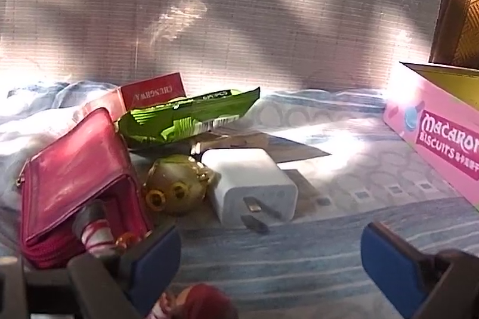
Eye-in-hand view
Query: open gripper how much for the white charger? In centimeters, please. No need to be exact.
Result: about 5 cm
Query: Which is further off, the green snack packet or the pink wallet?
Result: the green snack packet
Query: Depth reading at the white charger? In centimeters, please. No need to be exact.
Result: about 26 cm
